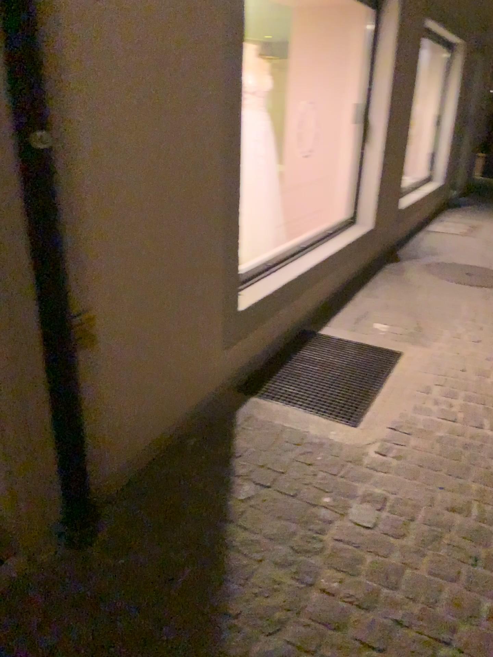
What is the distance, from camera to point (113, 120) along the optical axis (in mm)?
1693

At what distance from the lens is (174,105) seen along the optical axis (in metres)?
1.97

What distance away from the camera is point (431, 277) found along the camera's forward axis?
4.61 m

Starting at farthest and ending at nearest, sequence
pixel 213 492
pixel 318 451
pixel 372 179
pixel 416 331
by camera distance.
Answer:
pixel 372 179
pixel 416 331
pixel 318 451
pixel 213 492

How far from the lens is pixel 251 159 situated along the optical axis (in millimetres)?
4500

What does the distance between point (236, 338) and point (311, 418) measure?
620 mm

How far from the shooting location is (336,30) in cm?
420

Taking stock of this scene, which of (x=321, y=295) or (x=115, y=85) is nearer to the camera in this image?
(x=115, y=85)

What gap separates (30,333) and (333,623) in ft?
3.82

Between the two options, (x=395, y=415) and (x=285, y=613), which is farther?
(x=395, y=415)

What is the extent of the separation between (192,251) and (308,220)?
208cm

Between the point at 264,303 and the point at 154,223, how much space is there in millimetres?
1239

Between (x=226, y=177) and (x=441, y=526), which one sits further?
(x=226, y=177)

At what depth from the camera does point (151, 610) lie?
154cm

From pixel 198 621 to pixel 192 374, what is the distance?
3.75 feet

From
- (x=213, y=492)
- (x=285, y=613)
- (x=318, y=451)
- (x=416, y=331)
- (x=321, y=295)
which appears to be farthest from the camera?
(x=321, y=295)

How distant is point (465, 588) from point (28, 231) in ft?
5.28

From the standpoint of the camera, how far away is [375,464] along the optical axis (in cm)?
220

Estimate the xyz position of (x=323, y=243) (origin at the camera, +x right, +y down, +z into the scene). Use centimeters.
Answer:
(59, -59, 411)

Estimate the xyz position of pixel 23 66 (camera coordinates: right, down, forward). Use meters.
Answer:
(-0.50, -0.58, 1.23)

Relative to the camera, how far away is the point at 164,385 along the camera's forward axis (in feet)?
7.46

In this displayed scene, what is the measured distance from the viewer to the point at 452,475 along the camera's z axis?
2.15m

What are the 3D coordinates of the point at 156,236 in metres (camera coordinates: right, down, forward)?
(-0.33, -0.32, 2.03)
